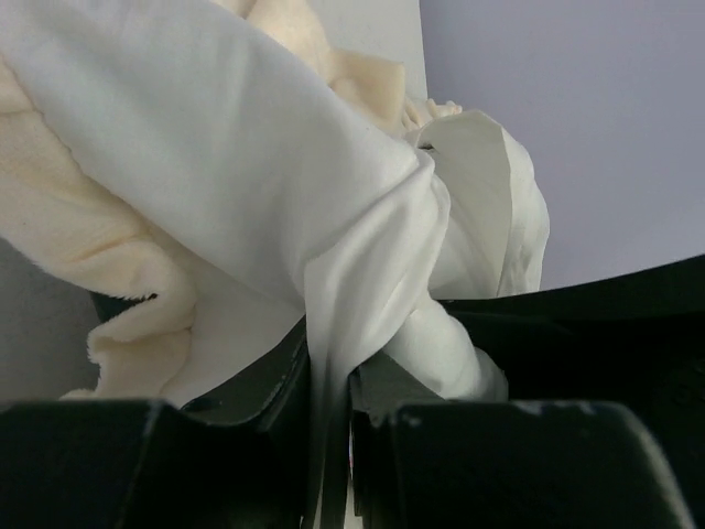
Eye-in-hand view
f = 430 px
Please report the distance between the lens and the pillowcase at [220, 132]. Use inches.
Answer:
6.7 inches.
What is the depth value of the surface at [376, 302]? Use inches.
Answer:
I'd say 4.9 inches.
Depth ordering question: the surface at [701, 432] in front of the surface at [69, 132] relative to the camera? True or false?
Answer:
True
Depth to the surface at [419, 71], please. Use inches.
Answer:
It's about 25.8 inches away.
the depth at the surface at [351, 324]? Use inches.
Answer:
About 4.8 inches from the camera.
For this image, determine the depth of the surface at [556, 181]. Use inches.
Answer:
I'd say 27.8 inches.
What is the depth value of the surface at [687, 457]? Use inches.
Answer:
I'd estimate 5.1 inches.
